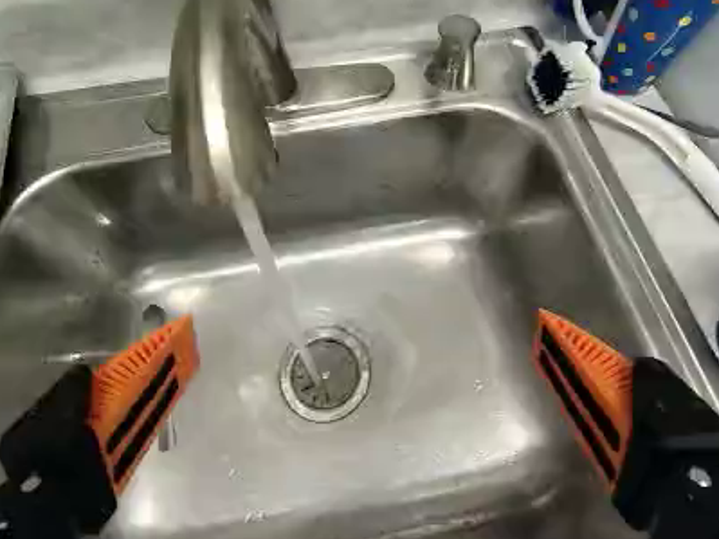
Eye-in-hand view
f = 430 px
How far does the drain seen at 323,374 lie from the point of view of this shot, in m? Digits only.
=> 0.558
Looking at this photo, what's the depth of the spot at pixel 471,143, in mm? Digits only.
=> 466
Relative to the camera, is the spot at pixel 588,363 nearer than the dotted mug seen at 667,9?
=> Yes
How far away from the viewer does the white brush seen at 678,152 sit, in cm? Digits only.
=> 38.2
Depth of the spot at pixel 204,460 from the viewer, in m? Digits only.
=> 0.521
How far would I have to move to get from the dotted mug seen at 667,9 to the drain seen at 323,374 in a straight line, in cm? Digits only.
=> 51.2
